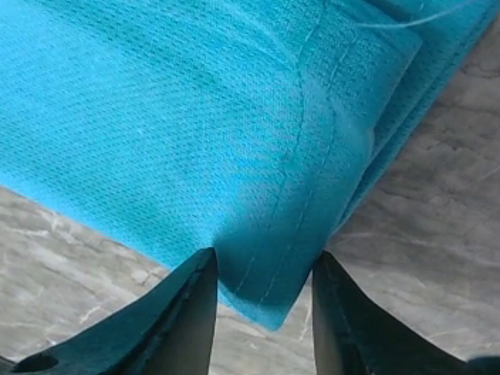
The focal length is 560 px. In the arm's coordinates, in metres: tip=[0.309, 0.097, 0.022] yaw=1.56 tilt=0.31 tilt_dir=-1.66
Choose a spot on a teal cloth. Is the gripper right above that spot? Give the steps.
Teal cloth: pixel (134, 39)
Spot straight below the gripper: (262, 262)
Gap right in the image ≈ -0.027 m
Gap up in the image ≈ 0.061 m
Image right, in the arm's axes = (cos(yaw), sin(yaw)) = (cos(1.56), sin(1.56)) = (0.011, 1.000)
Image up, in the arm's axes = (-sin(yaw), cos(yaw)) = (-1.000, 0.011)
Move = gap right · image right + gap up · image up = -0.027 · (0.011, 1.000) + 0.061 · (-1.000, 0.011) = (-0.061, -0.026) m
Goal = tip + move = (0.309, 0.097) + (-0.061, -0.026) = (0.248, 0.071) m
Distance to move = √((-0.061)² + (-0.026)²) = 0.066 m
Lined up (within 0.02 m)? 0.066 ≥ 0.02, so no
